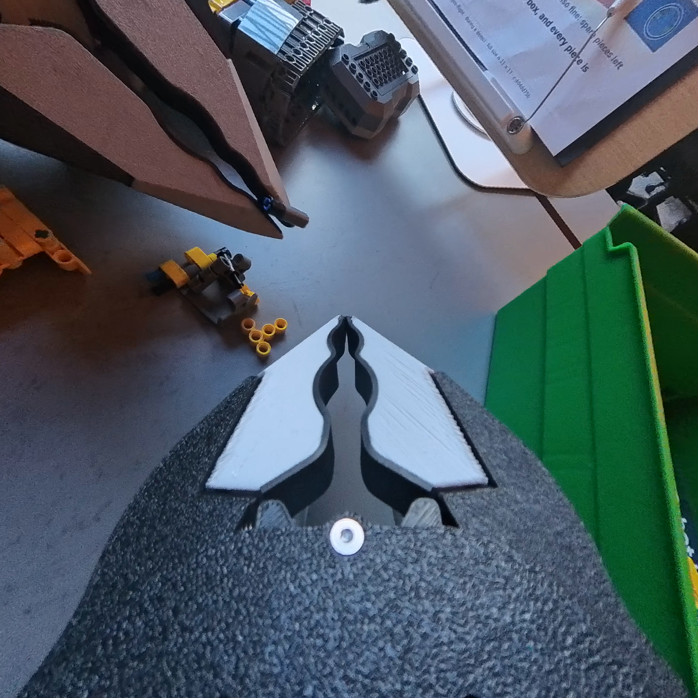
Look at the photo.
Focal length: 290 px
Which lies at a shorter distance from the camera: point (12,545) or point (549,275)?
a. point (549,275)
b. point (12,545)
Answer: b. point (12,545)
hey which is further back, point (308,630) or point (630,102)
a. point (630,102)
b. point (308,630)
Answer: a. point (630,102)
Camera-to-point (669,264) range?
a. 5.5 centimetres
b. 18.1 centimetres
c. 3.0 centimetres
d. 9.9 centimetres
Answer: b. 18.1 centimetres
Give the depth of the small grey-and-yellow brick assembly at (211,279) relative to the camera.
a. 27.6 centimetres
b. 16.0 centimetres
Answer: b. 16.0 centimetres
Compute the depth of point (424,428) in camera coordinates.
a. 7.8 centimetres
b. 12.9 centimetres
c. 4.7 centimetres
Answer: a. 7.8 centimetres
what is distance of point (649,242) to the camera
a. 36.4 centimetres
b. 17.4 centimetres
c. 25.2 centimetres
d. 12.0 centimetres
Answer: b. 17.4 centimetres
